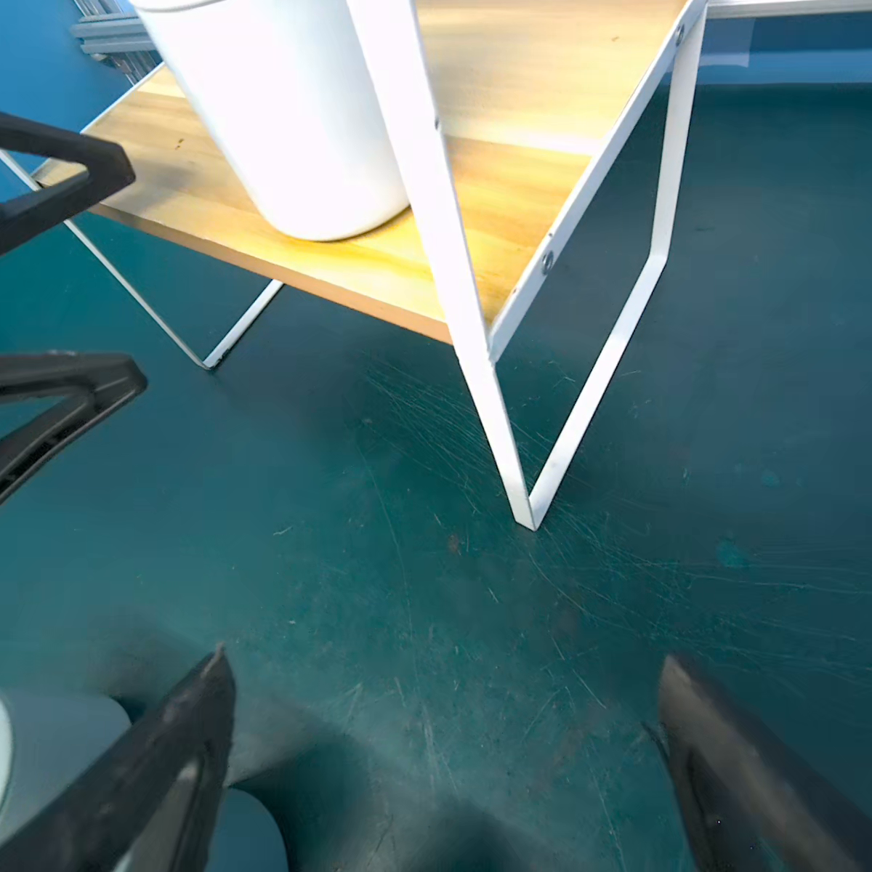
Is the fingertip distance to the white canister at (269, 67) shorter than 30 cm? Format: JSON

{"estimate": true}

